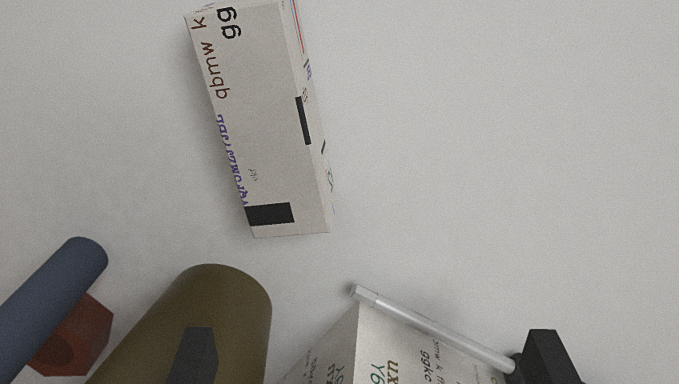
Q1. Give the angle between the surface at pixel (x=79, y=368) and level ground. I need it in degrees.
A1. 0

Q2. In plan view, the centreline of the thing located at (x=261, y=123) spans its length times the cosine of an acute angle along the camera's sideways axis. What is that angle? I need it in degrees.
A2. 80

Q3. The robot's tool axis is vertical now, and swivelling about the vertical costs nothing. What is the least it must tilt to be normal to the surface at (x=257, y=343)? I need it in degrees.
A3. 83

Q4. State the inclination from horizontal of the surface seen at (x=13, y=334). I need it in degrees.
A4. 90

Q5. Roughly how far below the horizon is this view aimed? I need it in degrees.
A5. 59

